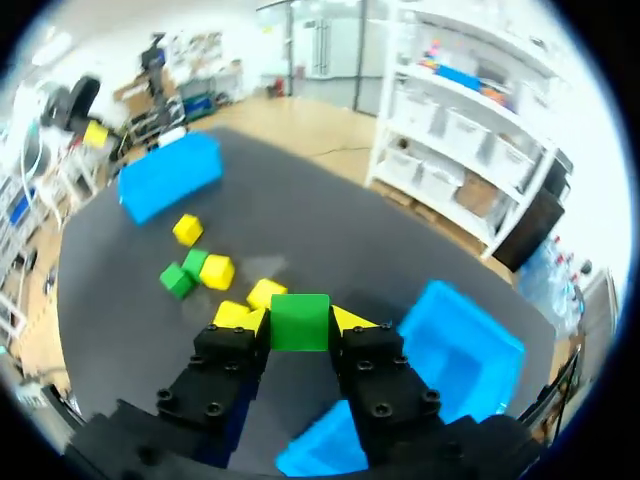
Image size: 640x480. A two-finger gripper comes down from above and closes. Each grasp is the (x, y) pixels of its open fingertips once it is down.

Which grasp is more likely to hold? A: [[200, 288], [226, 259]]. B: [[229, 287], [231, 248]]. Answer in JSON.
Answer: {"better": "A", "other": "slips"}

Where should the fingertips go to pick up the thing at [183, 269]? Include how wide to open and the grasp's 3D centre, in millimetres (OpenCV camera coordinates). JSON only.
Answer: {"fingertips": [[198, 294], [221, 253]], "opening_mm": 71, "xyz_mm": [-133, 55, 266]}

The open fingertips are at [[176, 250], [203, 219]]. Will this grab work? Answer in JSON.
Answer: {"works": true}

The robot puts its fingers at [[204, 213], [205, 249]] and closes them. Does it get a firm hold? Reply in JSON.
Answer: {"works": false, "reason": "slips"}

